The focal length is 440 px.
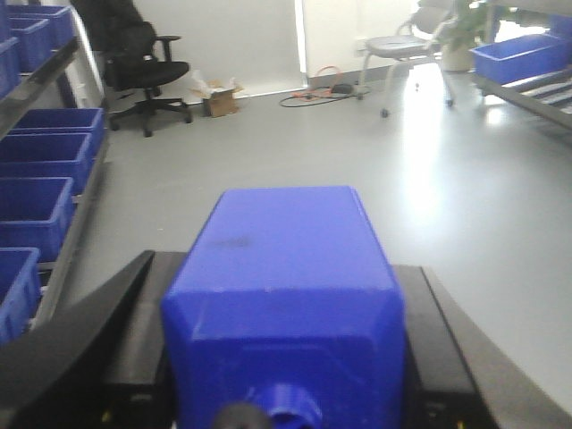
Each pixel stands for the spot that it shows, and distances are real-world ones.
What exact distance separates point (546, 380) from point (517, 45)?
224.7cm

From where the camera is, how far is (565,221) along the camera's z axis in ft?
5.877

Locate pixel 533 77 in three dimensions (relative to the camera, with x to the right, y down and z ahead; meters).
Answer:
(1.527, -0.696, 2.633)

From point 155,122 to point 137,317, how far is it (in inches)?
136.68

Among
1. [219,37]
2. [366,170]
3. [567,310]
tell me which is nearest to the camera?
[567,310]

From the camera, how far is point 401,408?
8.1cm

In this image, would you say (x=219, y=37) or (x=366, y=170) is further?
(x=219, y=37)

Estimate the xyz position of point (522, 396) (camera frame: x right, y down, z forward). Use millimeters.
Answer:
(38, 31, 68)

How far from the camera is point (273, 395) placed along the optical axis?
0.073 m

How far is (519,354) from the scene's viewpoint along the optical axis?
1.279m

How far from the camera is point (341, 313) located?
2.92 inches

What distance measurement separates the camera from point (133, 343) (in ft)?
0.279

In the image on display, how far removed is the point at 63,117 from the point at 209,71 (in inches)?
56.06

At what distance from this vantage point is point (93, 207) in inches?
91.22

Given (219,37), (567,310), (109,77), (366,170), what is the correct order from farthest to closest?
(219,37)
(109,77)
(366,170)
(567,310)

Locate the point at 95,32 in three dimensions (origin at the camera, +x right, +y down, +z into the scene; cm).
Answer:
(-123.3, -112.1, 307.9)

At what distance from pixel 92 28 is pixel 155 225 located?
1.758 metres

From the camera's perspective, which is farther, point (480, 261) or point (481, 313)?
point (480, 261)

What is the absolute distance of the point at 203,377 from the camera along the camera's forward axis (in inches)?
2.96

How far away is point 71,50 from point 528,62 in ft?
8.356

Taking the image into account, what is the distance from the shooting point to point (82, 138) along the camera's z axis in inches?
85.65

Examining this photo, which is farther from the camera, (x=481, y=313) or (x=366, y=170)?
(x=366, y=170)

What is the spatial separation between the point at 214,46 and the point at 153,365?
3.666 m
